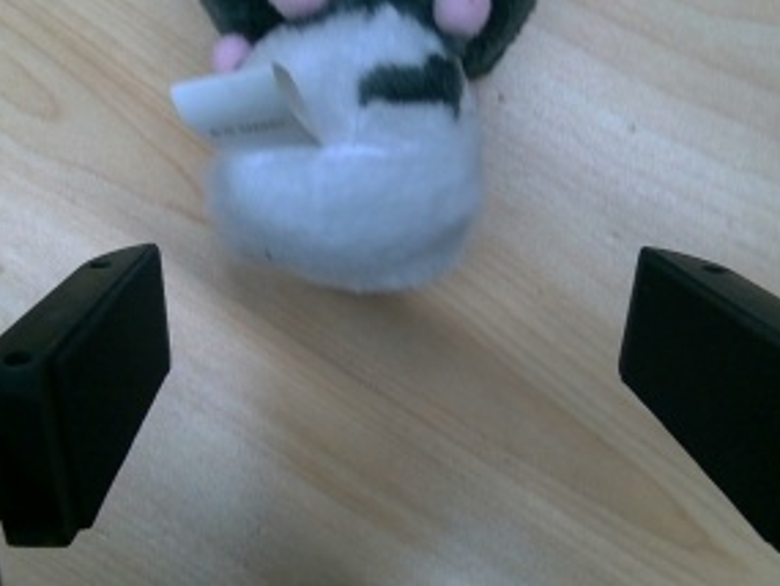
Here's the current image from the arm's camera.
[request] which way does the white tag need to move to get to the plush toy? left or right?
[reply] right
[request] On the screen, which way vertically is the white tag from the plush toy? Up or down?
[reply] down
